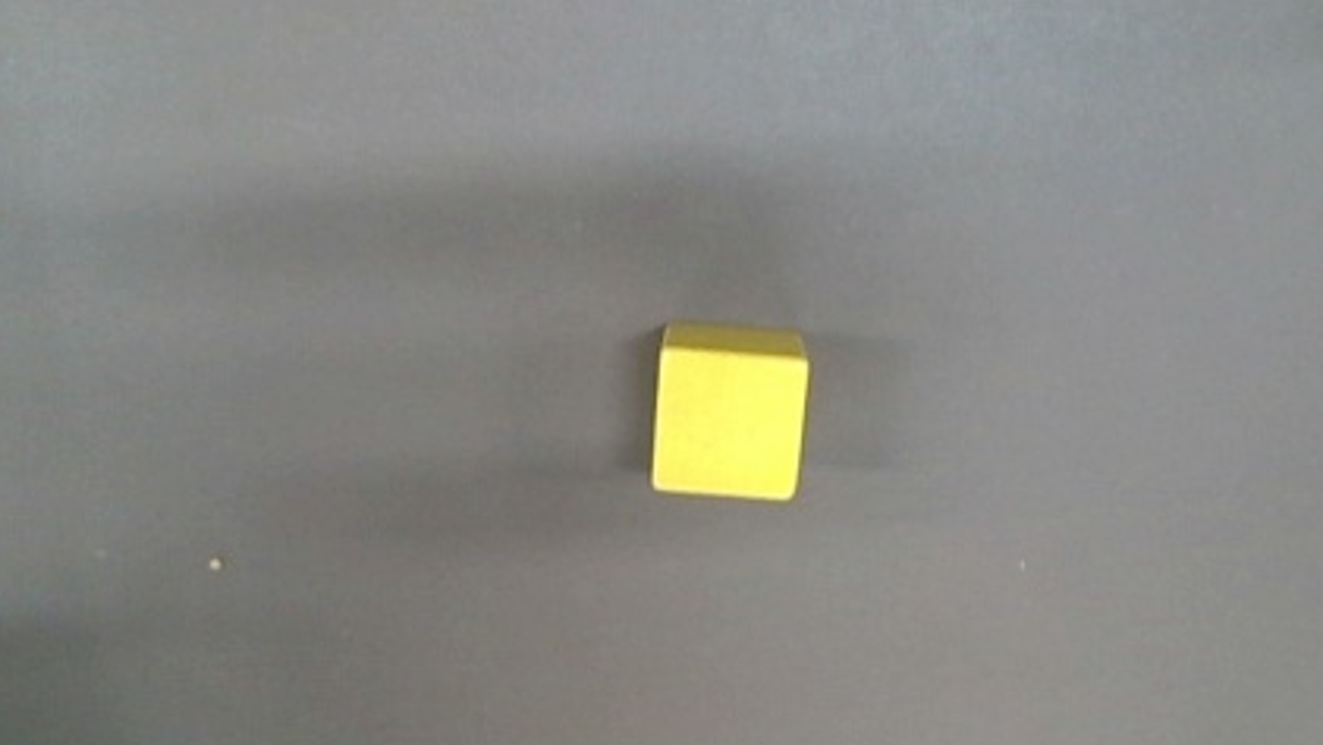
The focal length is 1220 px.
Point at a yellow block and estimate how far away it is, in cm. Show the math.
Pixel: (733, 413)
Endpoints: (723, 498), (737, 329)
Size in the image = √((737 − 723)² + (498 − 329)²) = 170 px
Physical size ≈ 5.9 cm
Depth = focal length × physical size / size in the image = 1220 × 5.9 / 170 = 42.3 cm
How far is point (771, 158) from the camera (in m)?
0.430
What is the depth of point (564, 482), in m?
0.468
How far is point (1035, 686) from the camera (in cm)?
49.1
